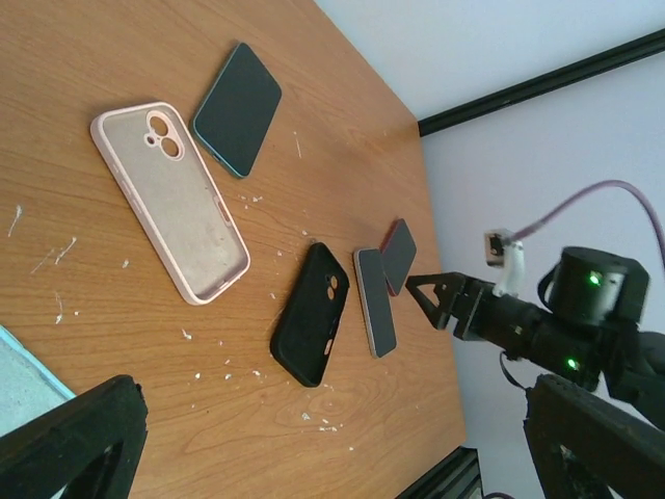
[request] Would a rule saying the gripper must be to the left of the dark phone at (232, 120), in the camera's view, be satisfied?
[reply] No.
[request] If this image were rotated 180 degrees, which side of the dark phone would the gripper be on, left or right?
[reply] Left.
